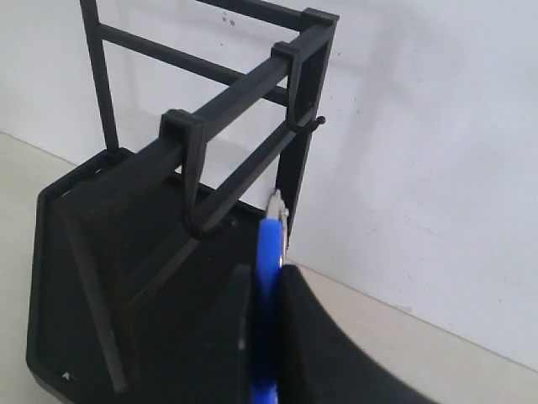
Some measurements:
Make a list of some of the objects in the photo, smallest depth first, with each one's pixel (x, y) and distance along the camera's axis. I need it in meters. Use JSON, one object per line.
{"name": "black hook", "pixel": [174, 123], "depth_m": 0.160}
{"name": "black hook", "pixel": [286, 50], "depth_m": 0.229}
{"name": "black tray", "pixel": [65, 355], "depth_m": 0.304}
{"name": "black metal rack", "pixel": [131, 251], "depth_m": 0.388}

